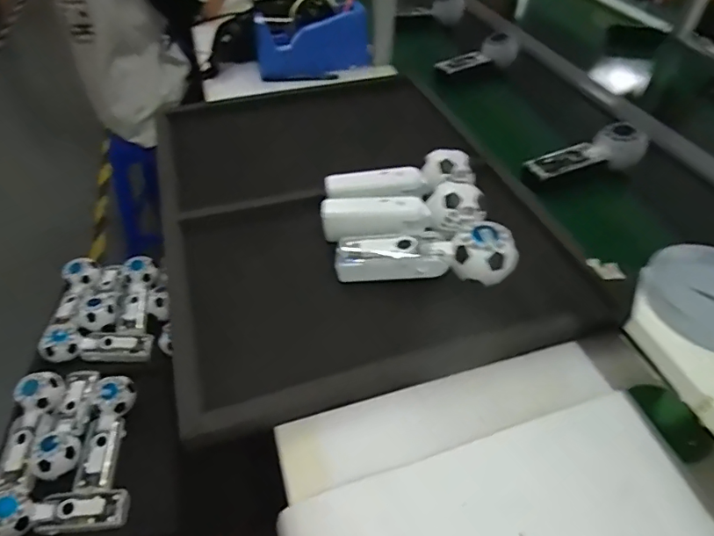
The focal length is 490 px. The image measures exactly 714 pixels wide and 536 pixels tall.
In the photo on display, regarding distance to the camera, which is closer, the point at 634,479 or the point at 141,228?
the point at 634,479

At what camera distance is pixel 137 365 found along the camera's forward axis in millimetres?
829

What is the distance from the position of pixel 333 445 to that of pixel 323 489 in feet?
0.11

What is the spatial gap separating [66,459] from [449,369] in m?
0.56

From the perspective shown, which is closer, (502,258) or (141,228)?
(502,258)

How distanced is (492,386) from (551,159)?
38.2 cm

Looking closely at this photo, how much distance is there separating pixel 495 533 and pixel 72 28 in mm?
1321

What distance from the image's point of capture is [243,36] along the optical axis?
0.92 m

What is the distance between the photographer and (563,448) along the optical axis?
0.39 m

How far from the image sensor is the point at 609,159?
66.7 cm

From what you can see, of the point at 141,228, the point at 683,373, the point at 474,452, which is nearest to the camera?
the point at 683,373

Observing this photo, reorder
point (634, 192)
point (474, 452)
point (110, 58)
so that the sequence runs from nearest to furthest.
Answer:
point (474, 452) < point (634, 192) < point (110, 58)

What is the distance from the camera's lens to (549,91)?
2.964 ft

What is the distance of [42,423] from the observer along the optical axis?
72.8 centimetres

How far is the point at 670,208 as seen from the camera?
857mm

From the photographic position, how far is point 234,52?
924 millimetres

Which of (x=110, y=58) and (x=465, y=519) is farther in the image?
(x=110, y=58)

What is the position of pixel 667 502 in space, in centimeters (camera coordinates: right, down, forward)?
(22.8, 17.2, 36.9)

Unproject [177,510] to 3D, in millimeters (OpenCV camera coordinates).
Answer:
(-240, 325, 654)

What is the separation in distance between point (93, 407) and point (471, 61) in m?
0.86

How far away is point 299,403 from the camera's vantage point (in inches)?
16.02

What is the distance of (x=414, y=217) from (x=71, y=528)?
0.59 m

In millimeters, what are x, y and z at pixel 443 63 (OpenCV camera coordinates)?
(157, -369, 895)
